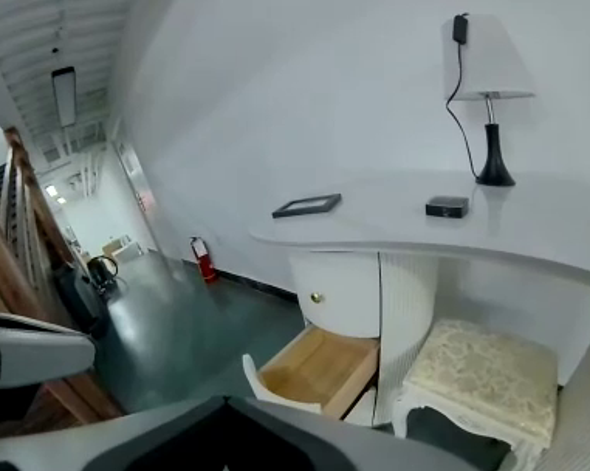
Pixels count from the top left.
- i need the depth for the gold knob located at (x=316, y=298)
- 21.2 in.
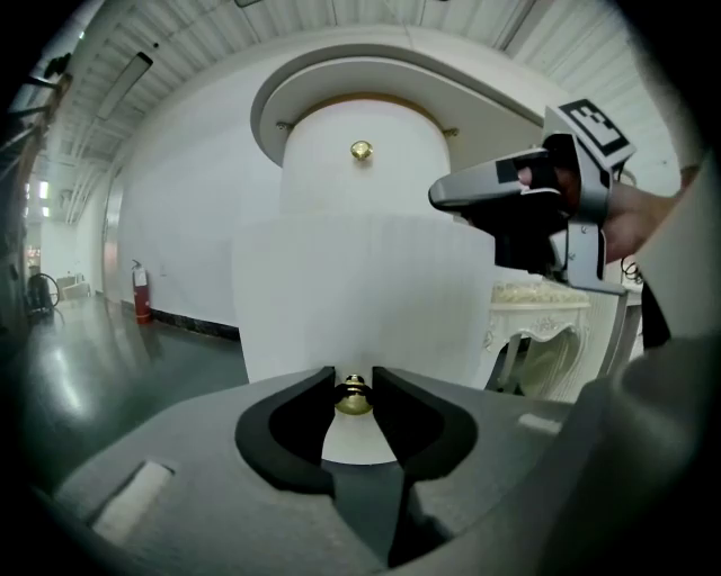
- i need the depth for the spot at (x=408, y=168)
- 7.9 in.
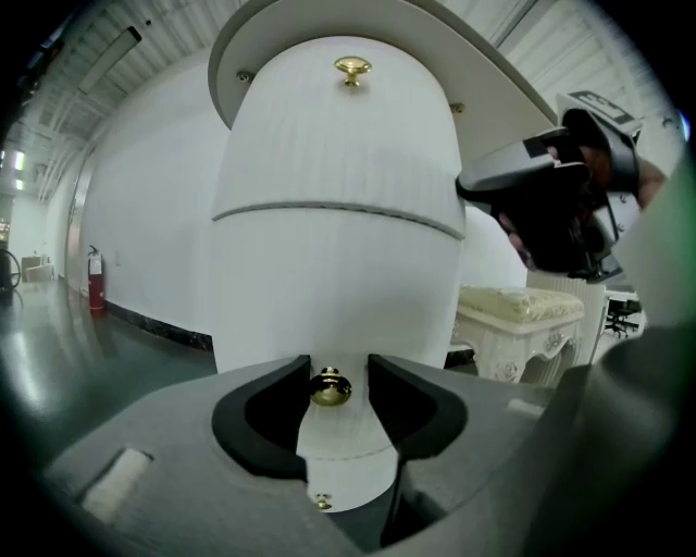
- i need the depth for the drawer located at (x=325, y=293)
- 3.9 in.
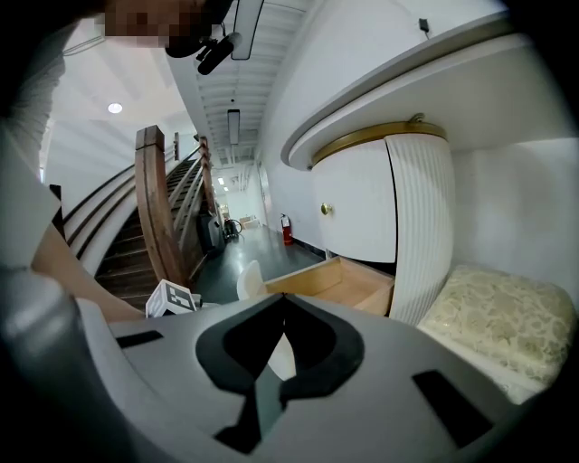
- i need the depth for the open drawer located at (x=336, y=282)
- 18.3 in.
